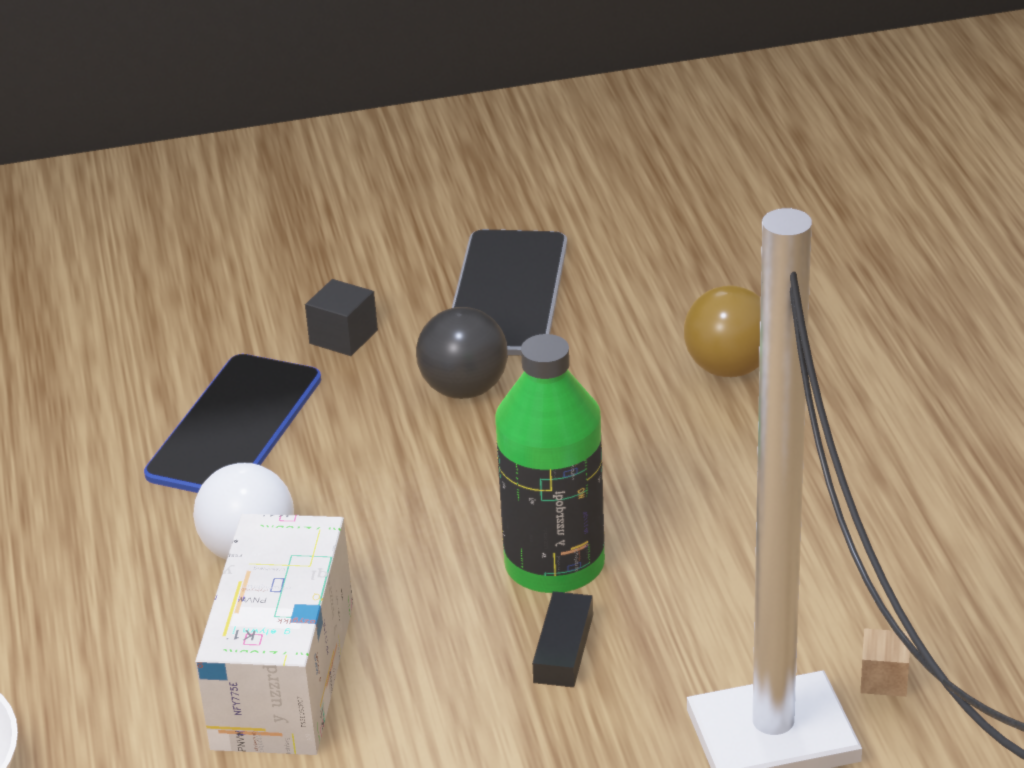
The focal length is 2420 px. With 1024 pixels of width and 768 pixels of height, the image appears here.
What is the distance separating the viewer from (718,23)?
2.136 m

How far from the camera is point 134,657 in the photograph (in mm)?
1556

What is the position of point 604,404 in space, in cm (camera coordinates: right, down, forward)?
(6.7, 1.5, 175.0)

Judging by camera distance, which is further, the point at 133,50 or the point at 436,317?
the point at 133,50

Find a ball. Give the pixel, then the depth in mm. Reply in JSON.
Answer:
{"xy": [235, 501], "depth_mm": 1584}

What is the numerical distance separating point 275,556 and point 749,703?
12.12 inches

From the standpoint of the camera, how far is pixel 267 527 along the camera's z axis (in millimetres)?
1537

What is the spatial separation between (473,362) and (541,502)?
8.08 inches

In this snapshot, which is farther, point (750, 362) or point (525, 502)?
point (750, 362)

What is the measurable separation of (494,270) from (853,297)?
10.92 inches

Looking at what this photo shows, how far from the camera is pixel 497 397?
1.762 m

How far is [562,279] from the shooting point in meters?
1.881

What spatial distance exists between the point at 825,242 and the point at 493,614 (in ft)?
1.629

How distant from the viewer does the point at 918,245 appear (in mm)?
1897

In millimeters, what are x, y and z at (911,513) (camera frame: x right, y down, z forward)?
(270, 88, 1636)

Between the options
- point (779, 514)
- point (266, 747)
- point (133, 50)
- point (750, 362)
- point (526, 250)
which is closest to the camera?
point (779, 514)

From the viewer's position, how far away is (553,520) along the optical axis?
5.087 feet

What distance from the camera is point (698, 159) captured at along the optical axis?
79.34 inches
